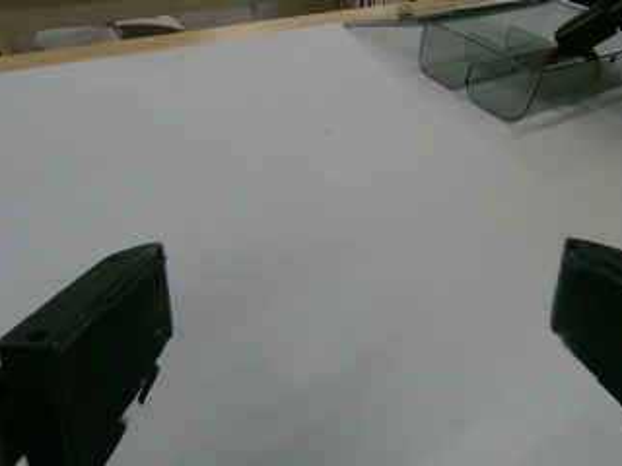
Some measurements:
From the look of it, the tray seen at (488,88) is 33.0 cm from the camera.
The straight-line distance between the surface at (109,296) and the tray seen at (488,88) is 33.7 cm.
Seen from the camera, the surface at (582,127) lies at a depth of 32.8 cm.
